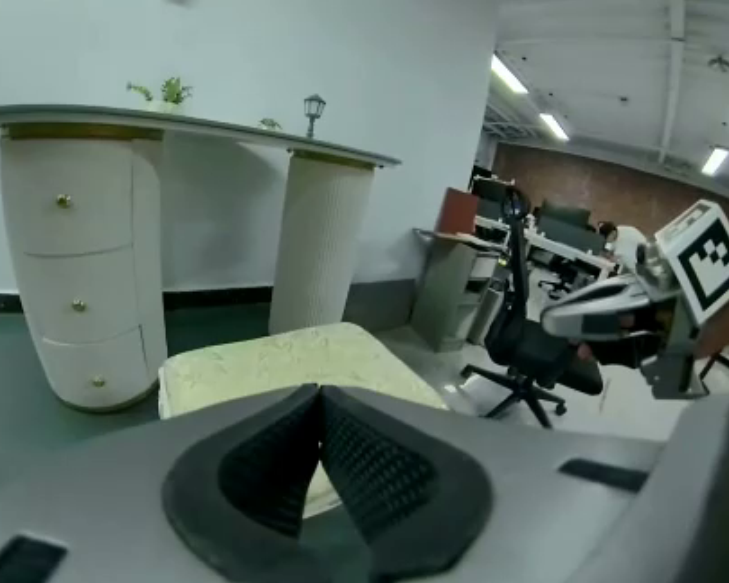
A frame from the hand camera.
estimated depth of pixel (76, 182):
29.9 cm
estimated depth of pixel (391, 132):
130.8 cm
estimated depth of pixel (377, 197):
144.3 cm
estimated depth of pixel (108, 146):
32.2 cm
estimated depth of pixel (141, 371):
58.1 cm
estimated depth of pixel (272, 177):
103.6 cm
